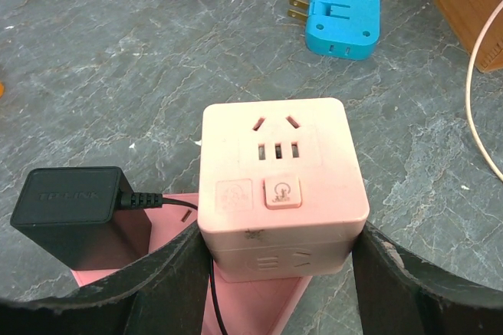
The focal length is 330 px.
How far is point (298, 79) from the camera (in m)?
0.251
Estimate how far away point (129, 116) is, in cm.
22.9
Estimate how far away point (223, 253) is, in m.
0.122
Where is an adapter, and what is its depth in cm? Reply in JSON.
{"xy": [283, 199], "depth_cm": 11.2}
